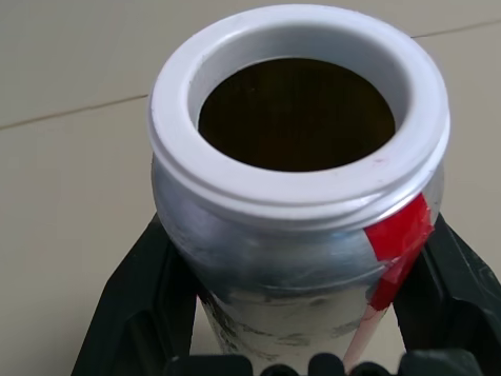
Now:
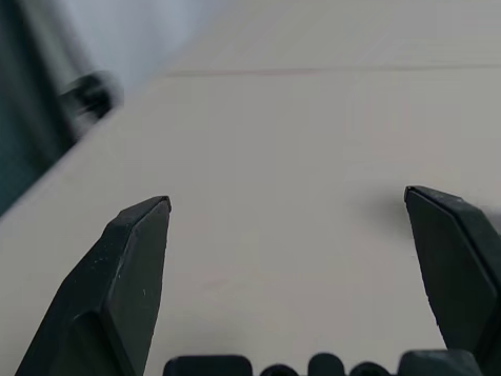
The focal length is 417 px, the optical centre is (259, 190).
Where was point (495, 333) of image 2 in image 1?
on the gripper
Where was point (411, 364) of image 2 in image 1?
on the gripper
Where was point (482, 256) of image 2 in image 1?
on the gripper
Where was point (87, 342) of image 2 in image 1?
on the gripper
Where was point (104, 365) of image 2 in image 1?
on the gripper
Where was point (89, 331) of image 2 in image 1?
on the gripper
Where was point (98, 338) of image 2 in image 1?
on the gripper
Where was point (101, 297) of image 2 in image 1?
on the gripper
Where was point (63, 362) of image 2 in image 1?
on the gripper
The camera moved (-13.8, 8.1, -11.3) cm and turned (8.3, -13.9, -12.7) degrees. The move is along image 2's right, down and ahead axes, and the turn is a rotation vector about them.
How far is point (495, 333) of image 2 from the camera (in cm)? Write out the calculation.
Match in image 1: it moves with the camera, so can't triangulate
Depth by eye ~ 7.7 cm
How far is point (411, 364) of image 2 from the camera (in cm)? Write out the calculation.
Match in image 1: it moves with the camera, so can't triangulate
Depth by eye ~ 6.1 cm
